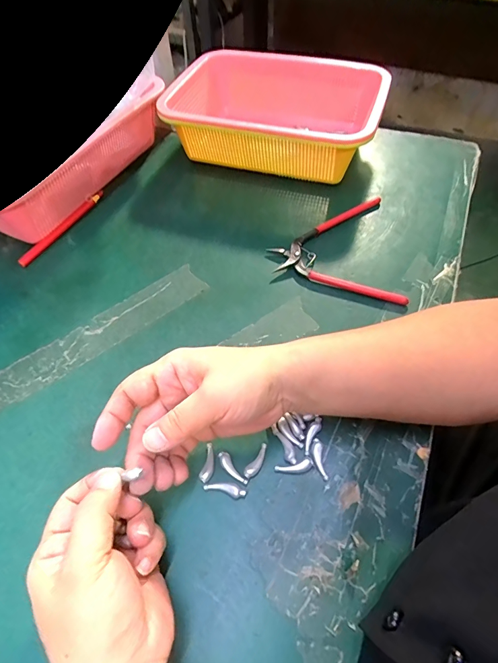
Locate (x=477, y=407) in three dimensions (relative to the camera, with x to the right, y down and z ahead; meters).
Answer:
(0.164, 0.054, 0.272)

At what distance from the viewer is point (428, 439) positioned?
0.975 feet

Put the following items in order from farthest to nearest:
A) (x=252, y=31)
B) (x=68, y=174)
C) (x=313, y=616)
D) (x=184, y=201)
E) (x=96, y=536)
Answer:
1. (x=252, y=31)
2. (x=184, y=201)
3. (x=68, y=174)
4. (x=313, y=616)
5. (x=96, y=536)

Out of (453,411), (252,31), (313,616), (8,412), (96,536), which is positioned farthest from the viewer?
(252,31)

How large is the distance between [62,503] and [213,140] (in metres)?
0.42

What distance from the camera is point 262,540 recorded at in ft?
0.86

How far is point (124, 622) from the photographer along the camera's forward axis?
0.603 feet

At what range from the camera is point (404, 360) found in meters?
0.27

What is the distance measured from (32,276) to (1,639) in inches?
12.63

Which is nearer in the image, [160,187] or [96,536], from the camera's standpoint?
[96,536]

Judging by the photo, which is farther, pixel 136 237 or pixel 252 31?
pixel 252 31

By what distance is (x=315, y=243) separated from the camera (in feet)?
1.38

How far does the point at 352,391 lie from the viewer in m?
0.26

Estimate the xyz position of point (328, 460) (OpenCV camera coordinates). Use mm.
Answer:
(61, 99, 290)

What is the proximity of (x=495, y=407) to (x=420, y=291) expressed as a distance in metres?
0.14

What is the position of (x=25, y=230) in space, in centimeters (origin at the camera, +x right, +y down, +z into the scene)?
(-24.3, -10.9, 41.2)

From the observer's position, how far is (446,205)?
17.85 inches

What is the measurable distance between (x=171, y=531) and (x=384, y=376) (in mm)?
185

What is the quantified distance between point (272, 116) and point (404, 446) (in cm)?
49.6

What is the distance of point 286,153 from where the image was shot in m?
0.45

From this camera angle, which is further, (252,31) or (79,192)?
(252,31)

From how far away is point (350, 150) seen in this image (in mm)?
420

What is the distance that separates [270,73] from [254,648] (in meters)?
0.62
